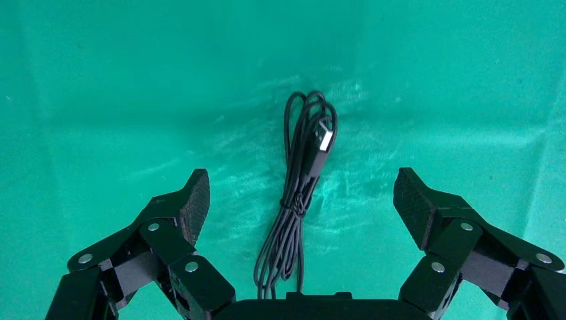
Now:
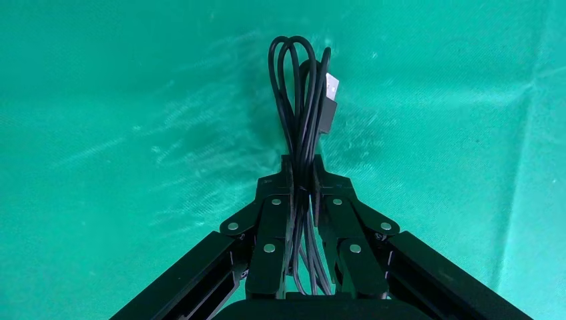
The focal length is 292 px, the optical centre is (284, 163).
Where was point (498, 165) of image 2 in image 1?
[510, 201]
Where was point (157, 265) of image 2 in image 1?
hidden
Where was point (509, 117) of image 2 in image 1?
[522, 158]
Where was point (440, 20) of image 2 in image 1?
[460, 71]
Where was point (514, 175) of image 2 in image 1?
[526, 211]
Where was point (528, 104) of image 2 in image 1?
[541, 147]
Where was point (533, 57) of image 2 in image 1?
[548, 105]
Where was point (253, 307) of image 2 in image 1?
on the gripper
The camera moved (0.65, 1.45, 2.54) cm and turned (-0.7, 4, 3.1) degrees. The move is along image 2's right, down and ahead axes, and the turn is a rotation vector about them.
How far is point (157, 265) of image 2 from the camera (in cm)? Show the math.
Same point in image 1: hidden, so can't triangulate
Depth by eye ≈ 18.8 cm
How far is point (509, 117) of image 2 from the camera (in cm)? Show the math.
Same point in image 1: (522, 158)
Lens distortion: small
Corrected for the turn = (522, 158) rotated by (0.7, -4, -3.1) degrees = (489, 143)
Parallax in y = 143 − 117 = 26 px
Pixels from centre = 143 − 163 = -20 px
Depth = (focal length × move down − pixels from centre × move ahead) ÷ parallax = (292 × 1.45 − (-20) × 2.54) ÷ 26 = (423.4 − (-50.8)) ÷ 26 = 474.2 ÷ 26 = 18.2 cm
